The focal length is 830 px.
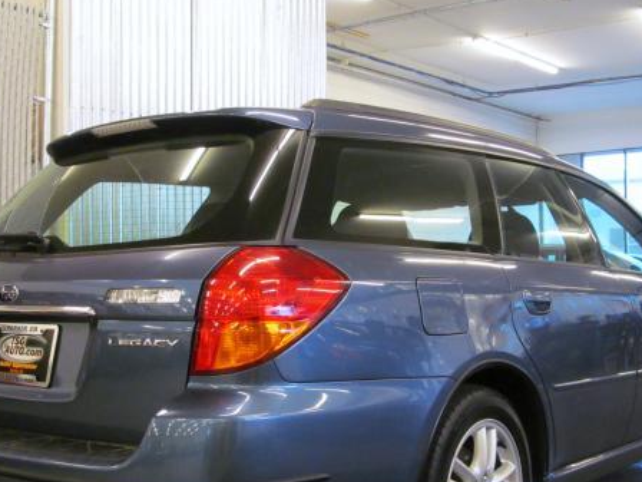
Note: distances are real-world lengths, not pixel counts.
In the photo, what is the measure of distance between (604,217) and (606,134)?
1753 cm

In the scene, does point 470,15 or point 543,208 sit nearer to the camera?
point 543,208

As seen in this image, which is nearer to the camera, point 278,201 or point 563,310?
point 278,201

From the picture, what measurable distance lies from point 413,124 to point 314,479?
128 cm

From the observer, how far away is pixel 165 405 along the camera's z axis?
79.0 inches

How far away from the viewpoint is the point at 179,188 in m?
2.43

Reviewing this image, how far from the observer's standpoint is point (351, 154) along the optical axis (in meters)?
2.51

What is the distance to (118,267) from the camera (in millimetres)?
2185

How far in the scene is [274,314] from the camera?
2.03m

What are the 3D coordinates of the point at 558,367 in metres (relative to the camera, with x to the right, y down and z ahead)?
(0.83, 0.44, 2.86)

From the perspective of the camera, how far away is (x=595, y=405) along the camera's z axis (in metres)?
3.08

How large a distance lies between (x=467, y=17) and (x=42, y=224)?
34.6 ft

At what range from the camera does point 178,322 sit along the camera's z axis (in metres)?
2.04

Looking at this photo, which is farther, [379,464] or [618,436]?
[618,436]

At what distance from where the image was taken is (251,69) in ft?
20.4

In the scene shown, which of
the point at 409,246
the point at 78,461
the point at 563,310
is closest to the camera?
the point at 78,461

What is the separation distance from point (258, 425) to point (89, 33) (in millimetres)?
3901

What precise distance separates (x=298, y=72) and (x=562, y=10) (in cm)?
676

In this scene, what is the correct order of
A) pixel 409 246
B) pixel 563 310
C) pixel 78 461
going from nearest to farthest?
pixel 78 461 → pixel 409 246 → pixel 563 310

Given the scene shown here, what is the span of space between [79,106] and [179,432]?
3631 mm

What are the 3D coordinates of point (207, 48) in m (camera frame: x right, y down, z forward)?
(-0.81, -1.36, 5.89)

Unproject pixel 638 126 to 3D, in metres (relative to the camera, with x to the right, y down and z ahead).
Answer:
(7.59, -2.72, 19.79)

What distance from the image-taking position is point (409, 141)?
8.94 feet
